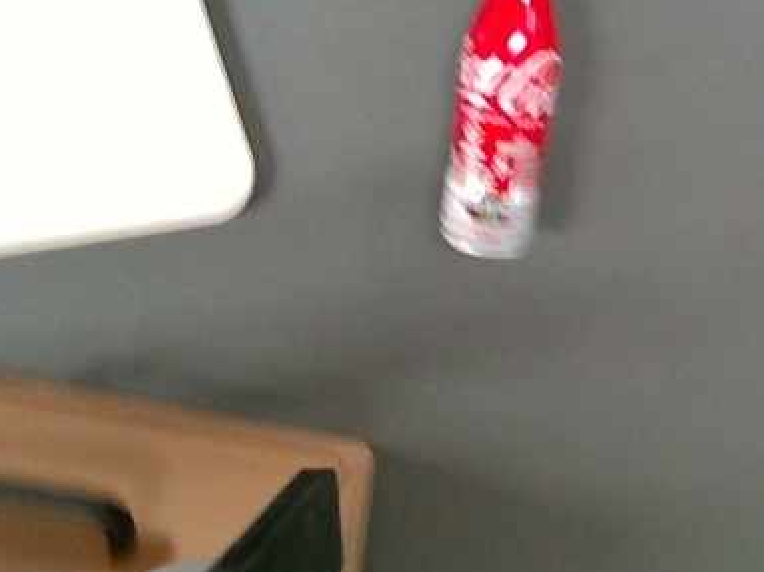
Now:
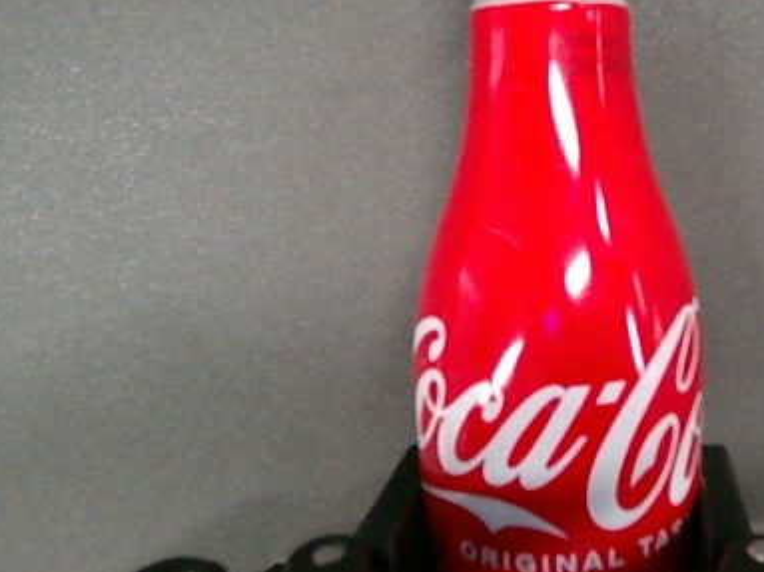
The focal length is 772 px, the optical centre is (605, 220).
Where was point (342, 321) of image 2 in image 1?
[436, 40]
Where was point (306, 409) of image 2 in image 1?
[417, 70]
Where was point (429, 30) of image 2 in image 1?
out of view
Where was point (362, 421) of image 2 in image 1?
[436, 79]
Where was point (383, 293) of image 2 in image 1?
[453, 33]
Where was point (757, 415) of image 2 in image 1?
[580, 109]
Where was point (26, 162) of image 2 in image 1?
out of view
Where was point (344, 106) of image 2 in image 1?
out of view
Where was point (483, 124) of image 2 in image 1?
out of view
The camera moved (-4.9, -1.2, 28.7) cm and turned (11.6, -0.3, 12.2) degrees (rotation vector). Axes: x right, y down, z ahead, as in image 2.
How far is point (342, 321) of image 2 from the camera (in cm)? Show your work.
In image 1: (436, 40)
Lens distortion: small
Corrected for the turn = (436, 40) rotated by (-11.6, 0.3, -12.2) degrees = (427, 237)
Disparity in x = 427 - 342 = 85 px
Pixels from centre = 427 - 605 = -178 px
Depth = (focal length * move right - pixels from centre * move ahead) / disparity = (772 * (-4.9) - (-178) * 28.7) / 85 = (-3782.8 - (-5108.6)) / 85 = 1325.8 / 85 = 15.6 cm
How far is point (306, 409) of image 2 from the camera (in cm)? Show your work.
In image 1: (417, 70)
Lens distortion: small
Corrected for the turn = (417, 70) rotated by (-11.6, 0.3, -12.2) degrees = (413, 269)
Disparity in y = 269 - 409 = -140 px
Pixels from centre = 269 - 220 = 49 px
Depth = (focal length * move down - pixels from centre * move ahead) / disparity = (772 * (-1.2) - 49 * 28.7) / (-140) = (-926.4 - 1406.3) / (-140) = -2332.7 / (-140) = 16.7 cm
